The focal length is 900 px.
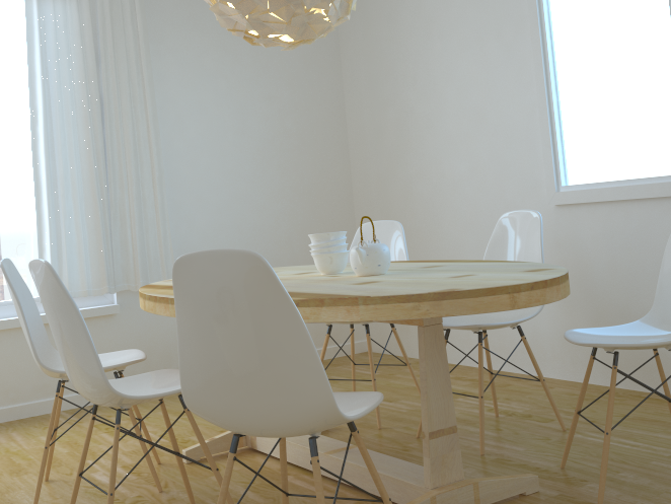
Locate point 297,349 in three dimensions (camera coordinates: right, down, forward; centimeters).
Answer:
(-9, 22, 206)

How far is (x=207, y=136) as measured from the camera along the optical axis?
5.61 metres

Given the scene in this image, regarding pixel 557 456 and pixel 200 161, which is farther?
pixel 200 161

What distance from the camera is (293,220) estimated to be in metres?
5.93

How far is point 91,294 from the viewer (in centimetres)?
511

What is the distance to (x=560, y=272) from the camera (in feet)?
8.64

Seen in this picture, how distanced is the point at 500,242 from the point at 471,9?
166cm

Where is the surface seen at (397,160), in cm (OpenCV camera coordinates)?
(40, -58, 570)

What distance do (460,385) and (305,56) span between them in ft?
8.22

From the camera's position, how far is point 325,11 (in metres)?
3.16

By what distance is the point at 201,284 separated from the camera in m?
2.10

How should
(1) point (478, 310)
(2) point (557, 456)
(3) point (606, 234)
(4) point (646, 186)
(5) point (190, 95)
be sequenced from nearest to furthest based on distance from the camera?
1. (1) point (478, 310)
2. (2) point (557, 456)
3. (4) point (646, 186)
4. (3) point (606, 234)
5. (5) point (190, 95)

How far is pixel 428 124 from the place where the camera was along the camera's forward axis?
5395mm

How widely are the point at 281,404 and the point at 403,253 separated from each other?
2.35 metres

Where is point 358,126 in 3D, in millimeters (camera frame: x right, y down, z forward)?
(155, -853, 6040)

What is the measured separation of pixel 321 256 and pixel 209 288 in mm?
1355

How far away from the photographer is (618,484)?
299 cm

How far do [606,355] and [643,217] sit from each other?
0.73 meters

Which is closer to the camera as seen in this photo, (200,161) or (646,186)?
(646,186)

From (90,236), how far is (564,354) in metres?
2.67

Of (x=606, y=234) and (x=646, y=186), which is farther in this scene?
(x=606, y=234)

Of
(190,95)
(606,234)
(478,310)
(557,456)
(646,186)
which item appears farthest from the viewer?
(190,95)

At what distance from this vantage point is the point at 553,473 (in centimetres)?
317
